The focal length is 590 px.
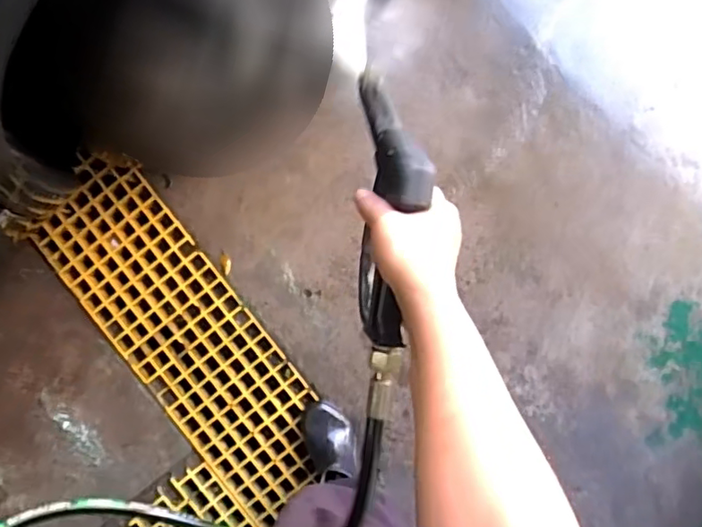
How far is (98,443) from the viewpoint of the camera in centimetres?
130.0

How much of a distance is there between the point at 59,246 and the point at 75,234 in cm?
4.3

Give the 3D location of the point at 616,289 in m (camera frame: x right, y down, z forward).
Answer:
(0.543, 0.052, 1.212)

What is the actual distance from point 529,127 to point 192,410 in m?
0.95

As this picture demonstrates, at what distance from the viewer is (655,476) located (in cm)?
121.2

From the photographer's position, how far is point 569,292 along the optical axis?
122.2 cm

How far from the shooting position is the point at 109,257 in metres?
1.32

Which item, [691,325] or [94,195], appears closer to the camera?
[691,325]

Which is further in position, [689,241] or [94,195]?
[94,195]

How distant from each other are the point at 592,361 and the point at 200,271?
85.5 centimetres

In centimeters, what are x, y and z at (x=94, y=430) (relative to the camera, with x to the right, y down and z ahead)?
(-56.3, 36.6, 129.9)

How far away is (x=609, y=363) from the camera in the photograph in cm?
122.2

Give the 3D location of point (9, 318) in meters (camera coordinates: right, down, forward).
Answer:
(-0.747, 0.120, 1.295)

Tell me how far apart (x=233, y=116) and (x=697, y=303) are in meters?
0.97

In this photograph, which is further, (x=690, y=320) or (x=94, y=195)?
(x=94, y=195)

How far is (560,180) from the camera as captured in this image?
1229 millimetres

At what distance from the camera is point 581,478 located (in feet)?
4.12

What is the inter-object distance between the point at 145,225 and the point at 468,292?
0.72 metres

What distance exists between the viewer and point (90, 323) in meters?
1.31

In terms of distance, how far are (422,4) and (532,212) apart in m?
0.49

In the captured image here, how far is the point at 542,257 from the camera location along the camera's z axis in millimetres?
1223
